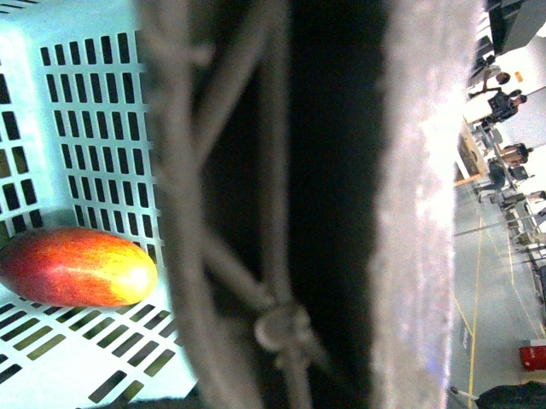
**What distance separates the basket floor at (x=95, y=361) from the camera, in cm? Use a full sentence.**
Relative to the camera, the basket floor at (x=95, y=361) sits at a depth of 24.1 cm.

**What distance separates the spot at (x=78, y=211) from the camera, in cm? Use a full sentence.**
Relative to the camera, the spot at (x=78, y=211) sits at a depth of 32.0 cm.

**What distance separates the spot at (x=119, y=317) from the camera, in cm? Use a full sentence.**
Relative to the camera, the spot at (x=119, y=317) sits at a depth of 27.9 cm.

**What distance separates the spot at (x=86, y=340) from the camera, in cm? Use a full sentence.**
Relative to the camera, the spot at (x=86, y=340) sits at a depth of 25.6 cm.

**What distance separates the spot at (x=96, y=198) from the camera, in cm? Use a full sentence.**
Relative to the camera, the spot at (x=96, y=198) sits at a depth of 30.5 cm.

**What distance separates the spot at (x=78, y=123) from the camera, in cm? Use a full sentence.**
Relative to the camera, the spot at (x=78, y=123) sits at a depth of 28.3 cm.

